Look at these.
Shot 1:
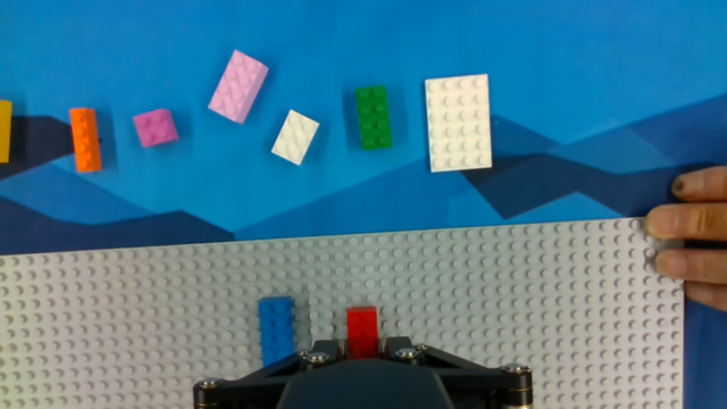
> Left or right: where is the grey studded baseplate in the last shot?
right
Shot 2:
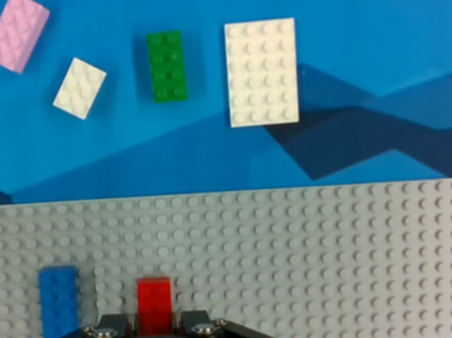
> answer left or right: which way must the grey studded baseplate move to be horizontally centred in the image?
left
